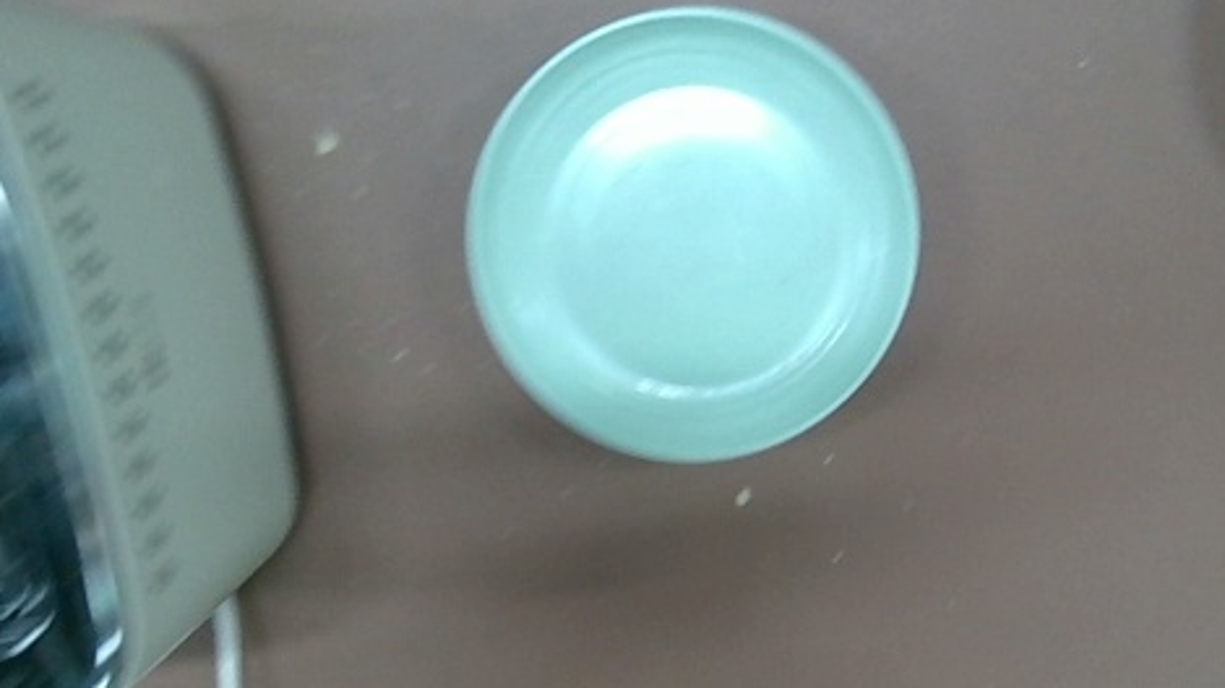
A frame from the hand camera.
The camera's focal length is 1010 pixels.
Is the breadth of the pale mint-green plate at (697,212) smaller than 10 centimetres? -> No.
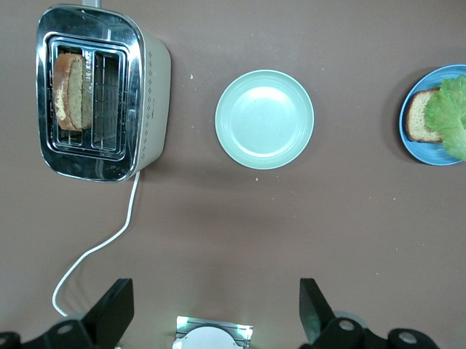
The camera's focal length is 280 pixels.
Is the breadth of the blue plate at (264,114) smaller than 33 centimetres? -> Yes.
